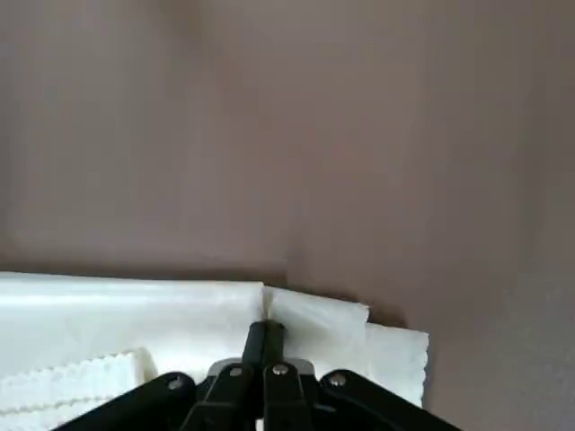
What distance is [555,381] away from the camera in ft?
0.47

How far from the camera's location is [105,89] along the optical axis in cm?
17.2

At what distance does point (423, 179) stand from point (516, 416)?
4.16 inches

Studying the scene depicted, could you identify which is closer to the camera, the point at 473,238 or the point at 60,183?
the point at 473,238

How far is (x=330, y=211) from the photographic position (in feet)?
0.51

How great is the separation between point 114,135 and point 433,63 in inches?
6.08

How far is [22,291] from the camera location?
0.16m

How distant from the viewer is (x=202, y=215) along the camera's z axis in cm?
16.3

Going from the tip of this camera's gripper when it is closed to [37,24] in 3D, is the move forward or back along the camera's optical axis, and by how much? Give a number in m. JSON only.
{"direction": "forward", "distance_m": 0.023}

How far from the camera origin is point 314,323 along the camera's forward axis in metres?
0.15

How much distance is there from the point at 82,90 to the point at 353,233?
5.98 inches

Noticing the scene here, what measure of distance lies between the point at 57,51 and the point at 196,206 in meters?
0.11

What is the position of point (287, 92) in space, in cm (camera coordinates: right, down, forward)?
(-0.1, -5.8, 16.2)

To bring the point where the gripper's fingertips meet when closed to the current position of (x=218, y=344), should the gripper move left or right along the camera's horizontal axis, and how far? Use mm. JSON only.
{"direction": "left", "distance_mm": 22}

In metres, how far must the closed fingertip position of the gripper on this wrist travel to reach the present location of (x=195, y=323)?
0.03

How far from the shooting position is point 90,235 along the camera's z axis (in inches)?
6.65

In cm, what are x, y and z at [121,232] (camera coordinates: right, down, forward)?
(-8.1, 0.7, 16.7)

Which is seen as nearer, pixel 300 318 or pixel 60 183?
pixel 300 318

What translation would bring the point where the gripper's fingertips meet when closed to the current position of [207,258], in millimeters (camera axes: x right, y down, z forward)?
(-29, -35, 6)

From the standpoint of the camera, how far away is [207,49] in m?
0.17

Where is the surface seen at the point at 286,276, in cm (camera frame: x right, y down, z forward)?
(-0.1, 2.7, 15.7)

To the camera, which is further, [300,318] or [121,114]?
[121,114]

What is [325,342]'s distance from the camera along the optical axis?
0.15 metres

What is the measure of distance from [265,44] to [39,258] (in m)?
0.15

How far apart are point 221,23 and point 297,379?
160mm
